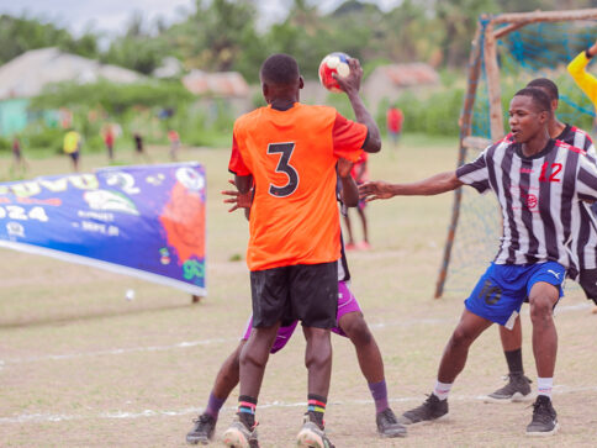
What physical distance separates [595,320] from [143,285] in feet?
30.3

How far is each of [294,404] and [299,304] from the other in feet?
9.08

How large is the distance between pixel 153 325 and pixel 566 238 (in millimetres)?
8908

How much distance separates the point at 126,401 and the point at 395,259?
13.3m

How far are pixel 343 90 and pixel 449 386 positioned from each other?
1.94m

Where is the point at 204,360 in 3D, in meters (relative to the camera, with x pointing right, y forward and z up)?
(-0.79, 15.44, -1.14)

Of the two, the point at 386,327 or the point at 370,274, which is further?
the point at 370,274

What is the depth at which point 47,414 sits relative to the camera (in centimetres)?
1226

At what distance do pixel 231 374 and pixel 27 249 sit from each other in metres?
9.42

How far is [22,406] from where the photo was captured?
12.8 m

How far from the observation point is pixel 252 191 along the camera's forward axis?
33.6 feet

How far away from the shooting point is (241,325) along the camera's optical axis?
18.3m

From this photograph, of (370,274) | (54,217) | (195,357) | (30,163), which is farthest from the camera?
(30,163)

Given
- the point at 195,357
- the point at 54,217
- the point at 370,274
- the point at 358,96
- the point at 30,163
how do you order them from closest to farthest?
the point at 358,96
the point at 195,357
the point at 54,217
the point at 370,274
the point at 30,163

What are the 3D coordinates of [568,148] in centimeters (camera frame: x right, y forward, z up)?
(152, 1050, 42)

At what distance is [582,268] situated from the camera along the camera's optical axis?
10946mm

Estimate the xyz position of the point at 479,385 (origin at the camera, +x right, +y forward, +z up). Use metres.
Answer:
(1.24, 12.76, -1.11)

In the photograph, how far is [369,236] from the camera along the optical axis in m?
31.7

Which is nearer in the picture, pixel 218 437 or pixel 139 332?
pixel 218 437

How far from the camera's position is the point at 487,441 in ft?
32.2

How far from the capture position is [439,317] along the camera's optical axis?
1788 cm

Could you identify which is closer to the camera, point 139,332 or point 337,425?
point 337,425

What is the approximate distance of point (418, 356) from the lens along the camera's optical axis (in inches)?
582
